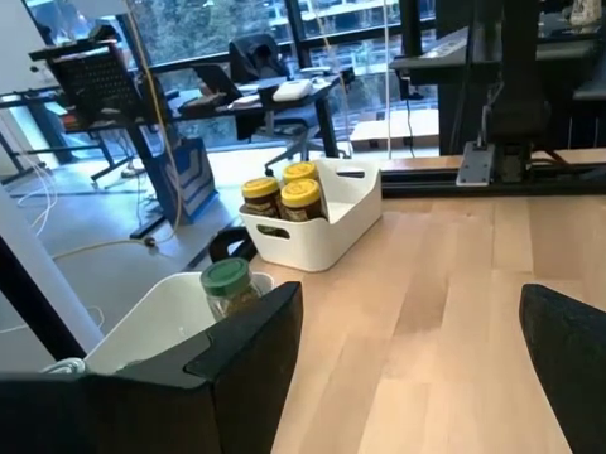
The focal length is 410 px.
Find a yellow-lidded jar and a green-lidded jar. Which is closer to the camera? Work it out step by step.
Yellow-lidded jar: pixel (302, 207), depth ~ 49.9 cm
Green-lidded jar: pixel (231, 291), depth ~ 35.3 cm
Compare the depths: 35.3 < 49.9
Closer: green-lidded jar
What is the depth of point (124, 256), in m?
2.518
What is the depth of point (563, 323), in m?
0.084
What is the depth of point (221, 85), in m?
2.194
